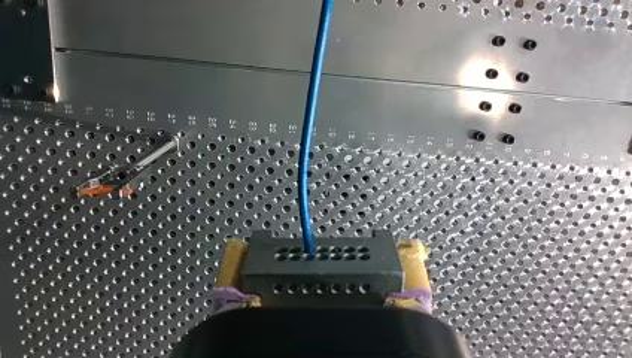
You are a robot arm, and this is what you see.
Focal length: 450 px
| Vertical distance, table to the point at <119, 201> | 0 cm |
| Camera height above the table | 45 cm |
